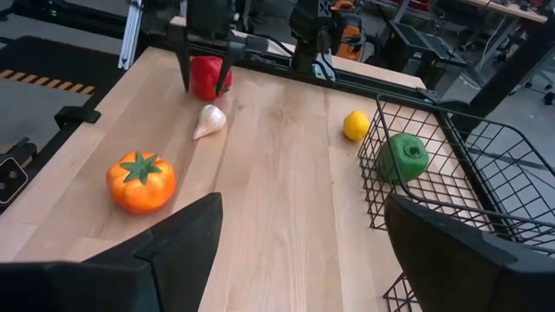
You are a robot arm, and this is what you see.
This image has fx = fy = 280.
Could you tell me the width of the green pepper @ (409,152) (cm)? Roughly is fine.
Side to side, the width of the green pepper @ (409,152) is about 8 centimeters.
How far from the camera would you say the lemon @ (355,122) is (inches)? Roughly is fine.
The lemon @ (355,122) lies at roughly 22 inches from the camera.
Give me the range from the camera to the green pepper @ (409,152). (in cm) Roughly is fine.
In camera coordinates, the green pepper @ (409,152) has a depth of 47 centimeters.
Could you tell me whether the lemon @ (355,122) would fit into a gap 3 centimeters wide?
Nope
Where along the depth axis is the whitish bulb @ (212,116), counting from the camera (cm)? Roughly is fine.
The whitish bulb @ (212,116) is at a depth of 47 centimeters.
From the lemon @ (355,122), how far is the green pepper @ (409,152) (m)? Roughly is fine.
Measured in 3D, the distance from the lemon @ (355,122) to the green pepper @ (409,152) is 0.12 meters.
